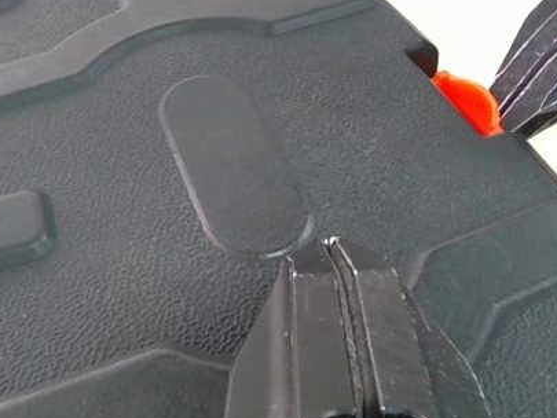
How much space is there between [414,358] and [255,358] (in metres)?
0.019

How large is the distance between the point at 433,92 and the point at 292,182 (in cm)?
4.7

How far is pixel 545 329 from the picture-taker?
103 millimetres

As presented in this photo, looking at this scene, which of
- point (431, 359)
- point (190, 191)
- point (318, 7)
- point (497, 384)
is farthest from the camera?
point (318, 7)

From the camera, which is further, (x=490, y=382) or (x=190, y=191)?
(x=190, y=191)

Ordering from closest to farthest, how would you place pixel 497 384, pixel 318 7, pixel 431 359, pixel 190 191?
pixel 431 359 → pixel 497 384 → pixel 190 191 → pixel 318 7

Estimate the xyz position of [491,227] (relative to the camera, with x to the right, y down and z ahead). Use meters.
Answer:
(0.045, 0.004, 0.114)

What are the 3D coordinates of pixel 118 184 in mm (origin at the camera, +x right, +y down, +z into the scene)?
(-36, -5, 124)

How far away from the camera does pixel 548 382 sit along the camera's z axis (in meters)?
0.097

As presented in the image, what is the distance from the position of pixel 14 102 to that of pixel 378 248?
98 mm

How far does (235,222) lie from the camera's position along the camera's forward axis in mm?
117

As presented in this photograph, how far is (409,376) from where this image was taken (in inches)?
2.39

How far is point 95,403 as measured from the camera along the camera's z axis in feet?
0.305

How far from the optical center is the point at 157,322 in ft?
0.340

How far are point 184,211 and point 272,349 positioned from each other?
5.9 cm

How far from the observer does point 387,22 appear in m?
0.158

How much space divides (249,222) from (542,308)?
0.061 m

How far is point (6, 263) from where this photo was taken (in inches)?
4.39

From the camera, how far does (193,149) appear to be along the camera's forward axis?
0.129m

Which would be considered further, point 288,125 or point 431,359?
point 288,125

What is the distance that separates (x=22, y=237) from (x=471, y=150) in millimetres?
101

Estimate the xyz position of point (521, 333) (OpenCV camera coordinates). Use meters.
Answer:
(0.046, 0.024, 0.102)

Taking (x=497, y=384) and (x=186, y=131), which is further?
(x=186, y=131)
